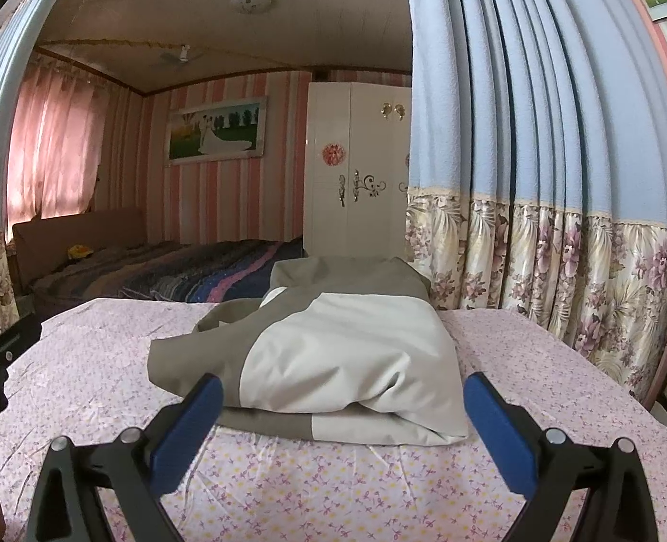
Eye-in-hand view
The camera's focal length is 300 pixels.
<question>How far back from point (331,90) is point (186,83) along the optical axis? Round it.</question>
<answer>46 centimeters</answer>
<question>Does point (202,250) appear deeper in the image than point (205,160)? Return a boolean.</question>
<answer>False</answer>
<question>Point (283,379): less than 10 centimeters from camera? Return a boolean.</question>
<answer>False</answer>
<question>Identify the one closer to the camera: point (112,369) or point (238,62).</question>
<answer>Point (112,369)</answer>
